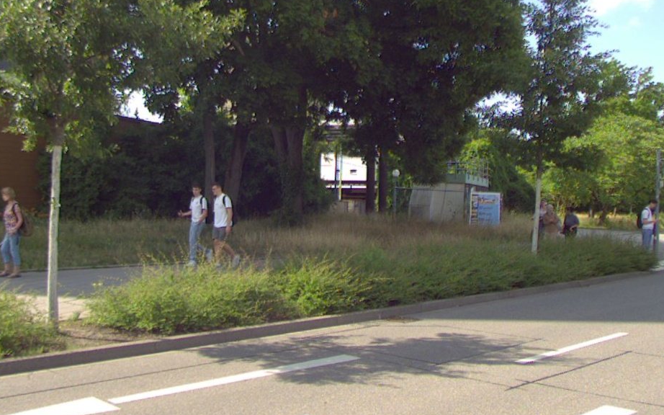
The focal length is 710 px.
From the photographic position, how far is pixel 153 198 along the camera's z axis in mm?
30368

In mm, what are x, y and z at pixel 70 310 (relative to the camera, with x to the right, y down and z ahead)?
(-3576, 1365, 9560)

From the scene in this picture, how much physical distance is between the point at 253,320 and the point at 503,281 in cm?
599

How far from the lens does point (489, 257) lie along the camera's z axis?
13.4 m

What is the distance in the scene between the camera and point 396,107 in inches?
859

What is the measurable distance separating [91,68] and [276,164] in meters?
23.6

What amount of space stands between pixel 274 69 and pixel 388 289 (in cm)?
826

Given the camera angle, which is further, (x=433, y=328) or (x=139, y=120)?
(x=139, y=120)

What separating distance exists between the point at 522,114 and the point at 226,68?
7.01 meters

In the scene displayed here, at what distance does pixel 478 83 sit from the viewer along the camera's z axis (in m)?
20.9

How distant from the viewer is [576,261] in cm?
1638

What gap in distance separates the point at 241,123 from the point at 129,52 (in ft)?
41.7

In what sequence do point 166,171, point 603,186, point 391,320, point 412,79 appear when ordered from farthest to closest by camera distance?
point 603,186 > point 166,171 > point 412,79 > point 391,320

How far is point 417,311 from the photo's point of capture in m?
11.3

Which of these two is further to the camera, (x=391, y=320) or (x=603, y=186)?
(x=603, y=186)

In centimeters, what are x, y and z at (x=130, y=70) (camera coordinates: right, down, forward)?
(-226, -147, 792)

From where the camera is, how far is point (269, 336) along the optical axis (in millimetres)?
8843

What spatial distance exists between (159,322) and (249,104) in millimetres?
11186

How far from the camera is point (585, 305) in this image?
12.2m

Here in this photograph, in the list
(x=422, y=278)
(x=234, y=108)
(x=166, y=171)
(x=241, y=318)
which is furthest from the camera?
(x=166, y=171)

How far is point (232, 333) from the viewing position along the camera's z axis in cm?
867

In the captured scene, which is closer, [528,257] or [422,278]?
[422,278]

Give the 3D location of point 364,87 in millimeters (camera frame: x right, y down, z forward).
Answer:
(906, -3300, 20601)
